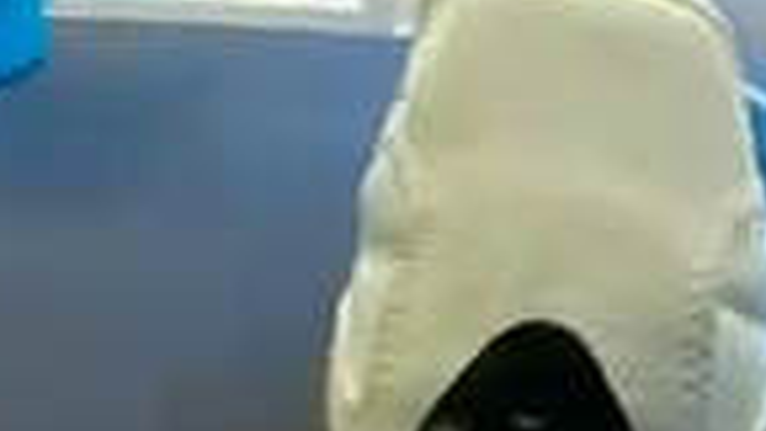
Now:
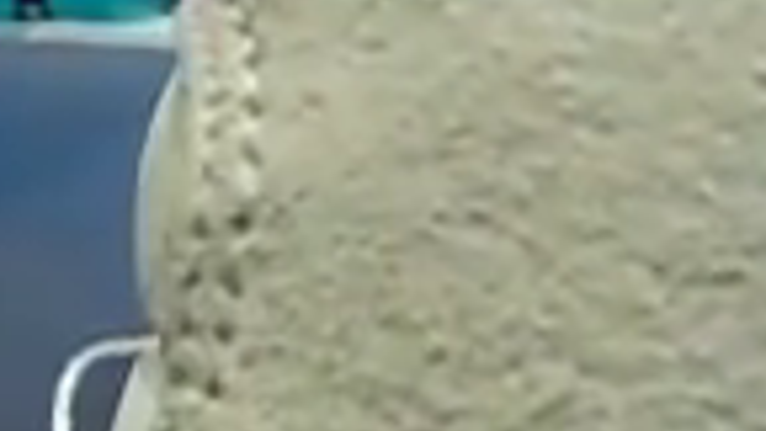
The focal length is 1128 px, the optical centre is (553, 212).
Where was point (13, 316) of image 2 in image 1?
[158, 283]
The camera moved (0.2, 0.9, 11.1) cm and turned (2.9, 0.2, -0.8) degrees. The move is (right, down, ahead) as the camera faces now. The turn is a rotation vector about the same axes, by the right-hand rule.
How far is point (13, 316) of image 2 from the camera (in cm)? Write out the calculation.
In image 1: (158, 283)
Lens distortion: too large to triangulate
Depth ~ 27.0 cm
